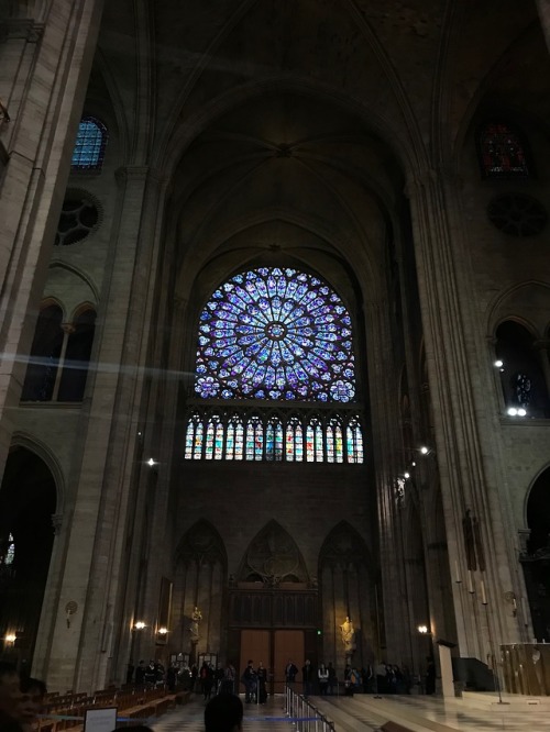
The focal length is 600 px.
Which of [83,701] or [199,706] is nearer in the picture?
[83,701]

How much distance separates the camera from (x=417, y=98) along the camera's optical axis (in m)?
18.4

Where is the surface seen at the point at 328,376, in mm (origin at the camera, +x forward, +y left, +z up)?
(26172, -2315, -454)

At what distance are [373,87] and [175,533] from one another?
56.5 feet

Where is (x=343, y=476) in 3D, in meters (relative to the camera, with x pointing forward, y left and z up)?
(24.05, -2.74, -4.41)

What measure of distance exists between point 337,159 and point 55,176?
54.0 ft

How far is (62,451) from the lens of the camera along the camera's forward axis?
14195mm

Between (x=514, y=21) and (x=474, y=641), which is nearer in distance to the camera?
(x=474, y=641)

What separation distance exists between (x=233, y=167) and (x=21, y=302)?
58.9 feet

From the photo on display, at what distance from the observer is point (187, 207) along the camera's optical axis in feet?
77.8

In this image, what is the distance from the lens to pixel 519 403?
16.8 metres

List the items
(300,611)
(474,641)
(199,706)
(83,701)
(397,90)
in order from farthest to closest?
1. (300,611)
2. (397,90)
3. (199,706)
4. (474,641)
5. (83,701)

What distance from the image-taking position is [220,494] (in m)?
23.7

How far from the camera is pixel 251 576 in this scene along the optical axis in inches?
901

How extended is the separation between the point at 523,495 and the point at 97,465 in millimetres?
9740

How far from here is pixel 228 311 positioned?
27.6 m

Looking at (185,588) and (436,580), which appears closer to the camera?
(436,580)

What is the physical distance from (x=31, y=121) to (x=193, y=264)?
1690 centimetres

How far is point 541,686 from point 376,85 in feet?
55.4

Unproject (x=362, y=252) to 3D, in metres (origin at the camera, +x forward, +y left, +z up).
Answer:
(24.95, -3.62, 4.71)

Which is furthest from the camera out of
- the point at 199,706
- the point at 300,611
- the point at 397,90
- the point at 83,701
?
the point at 300,611

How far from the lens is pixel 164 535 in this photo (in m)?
20.5

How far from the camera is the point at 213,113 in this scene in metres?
19.2
